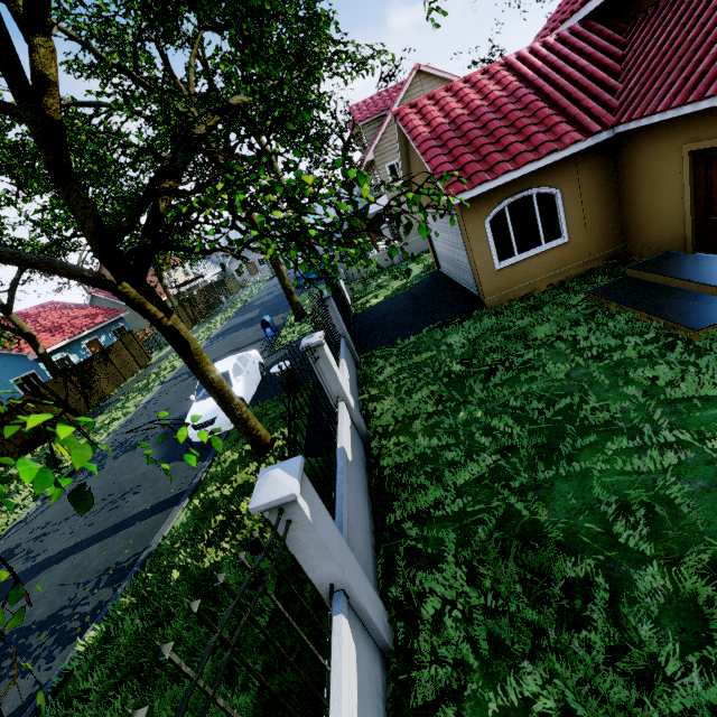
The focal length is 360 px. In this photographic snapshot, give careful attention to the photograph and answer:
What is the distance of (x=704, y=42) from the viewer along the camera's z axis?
6.69 metres

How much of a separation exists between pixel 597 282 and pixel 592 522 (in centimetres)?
715

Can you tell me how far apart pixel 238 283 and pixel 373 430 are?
46.7 metres

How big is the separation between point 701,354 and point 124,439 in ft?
55.5

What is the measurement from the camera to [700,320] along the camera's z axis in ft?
19.9

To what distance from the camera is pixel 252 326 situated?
23.8 m

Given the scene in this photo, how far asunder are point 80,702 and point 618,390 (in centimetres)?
914

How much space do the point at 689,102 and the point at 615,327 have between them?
4074mm

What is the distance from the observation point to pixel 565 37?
9992 millimetres

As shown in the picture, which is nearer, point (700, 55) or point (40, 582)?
point (700, 55)

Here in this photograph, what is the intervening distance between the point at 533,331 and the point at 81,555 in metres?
11.4

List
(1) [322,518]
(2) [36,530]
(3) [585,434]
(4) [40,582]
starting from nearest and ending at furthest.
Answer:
(1) [322,518] → (3) [585,434] → (4) [40,582] → (2) [36,530]

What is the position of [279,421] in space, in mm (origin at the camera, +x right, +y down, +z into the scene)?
(-2139, 1715, 9711)

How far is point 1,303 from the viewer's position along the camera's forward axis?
736 inches

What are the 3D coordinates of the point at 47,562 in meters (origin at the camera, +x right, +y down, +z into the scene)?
(-7.22, 4.75, 8.32)

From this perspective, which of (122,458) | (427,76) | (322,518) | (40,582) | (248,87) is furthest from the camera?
(427,76)

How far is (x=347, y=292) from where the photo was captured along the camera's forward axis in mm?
18875

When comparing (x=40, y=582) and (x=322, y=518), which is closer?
(x=322, y=518)

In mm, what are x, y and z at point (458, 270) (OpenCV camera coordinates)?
(3435, -3013, 12281)

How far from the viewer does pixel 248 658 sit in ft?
15.1

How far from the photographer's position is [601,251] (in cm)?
977

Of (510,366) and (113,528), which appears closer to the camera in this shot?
(510,366)

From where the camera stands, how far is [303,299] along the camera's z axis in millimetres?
25109
